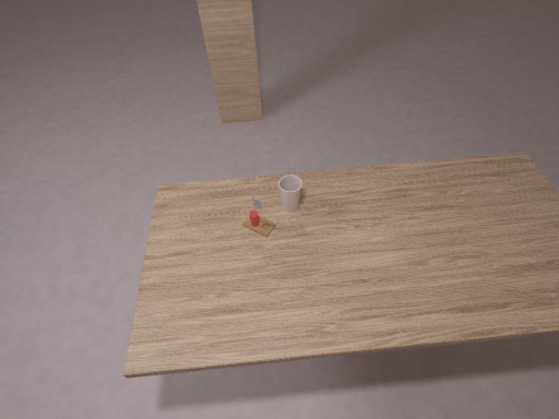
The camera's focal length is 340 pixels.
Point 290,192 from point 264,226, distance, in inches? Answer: 5.4
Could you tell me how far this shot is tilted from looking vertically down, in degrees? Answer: 39
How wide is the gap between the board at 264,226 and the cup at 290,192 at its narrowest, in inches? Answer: 2.3
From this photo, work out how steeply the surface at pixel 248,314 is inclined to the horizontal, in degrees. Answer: 0
